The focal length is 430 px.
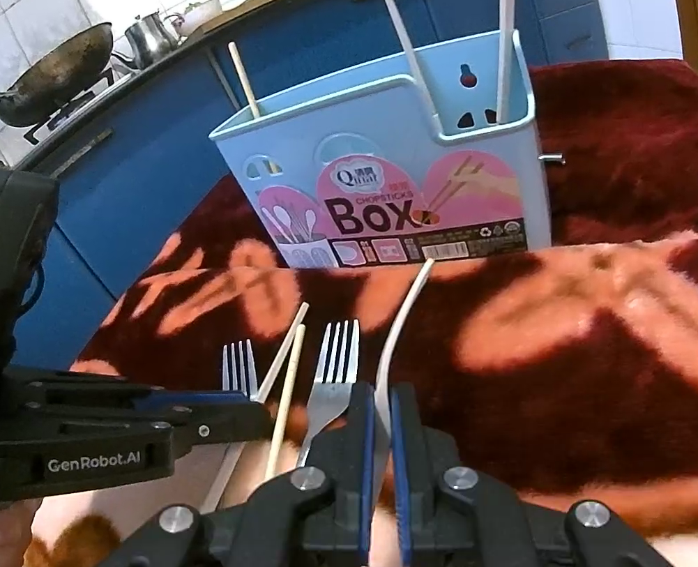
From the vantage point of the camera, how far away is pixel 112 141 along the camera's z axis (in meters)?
0.608

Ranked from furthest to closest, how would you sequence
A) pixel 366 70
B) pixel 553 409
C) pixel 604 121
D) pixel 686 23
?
pixel 686 23 > pixel 604 121 > pixel 366 70 > pixel 553 409

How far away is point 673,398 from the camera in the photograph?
12.4 cm

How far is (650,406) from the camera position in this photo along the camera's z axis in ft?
0.419

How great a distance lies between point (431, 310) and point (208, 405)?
118 millimetres

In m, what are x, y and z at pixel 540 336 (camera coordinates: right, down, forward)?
(0.084, 0.024, 0.176)

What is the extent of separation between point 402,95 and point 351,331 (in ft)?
0.405

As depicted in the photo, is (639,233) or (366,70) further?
(366,70)

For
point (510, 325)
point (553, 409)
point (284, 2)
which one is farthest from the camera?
point (284, 2)

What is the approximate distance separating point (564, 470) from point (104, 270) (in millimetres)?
762

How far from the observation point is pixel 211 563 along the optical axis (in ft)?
0.210

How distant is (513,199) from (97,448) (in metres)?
0.212

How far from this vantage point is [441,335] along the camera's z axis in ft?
0.658

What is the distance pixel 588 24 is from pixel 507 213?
1330mm

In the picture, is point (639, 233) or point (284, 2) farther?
point (284, 2)

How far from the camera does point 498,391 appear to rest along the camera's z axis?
0.542ft

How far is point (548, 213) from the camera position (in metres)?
0.219

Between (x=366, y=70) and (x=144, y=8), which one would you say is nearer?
(x=366, y=70)

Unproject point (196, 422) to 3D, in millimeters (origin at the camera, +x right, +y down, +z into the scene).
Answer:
(-64, 57, 162)

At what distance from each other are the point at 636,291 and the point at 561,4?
124.1 centimetres

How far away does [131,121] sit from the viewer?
611 mm

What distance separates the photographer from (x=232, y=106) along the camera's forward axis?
0.690 meters

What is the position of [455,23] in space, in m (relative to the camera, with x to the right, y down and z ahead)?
(0.234, -0.595, 0.825)
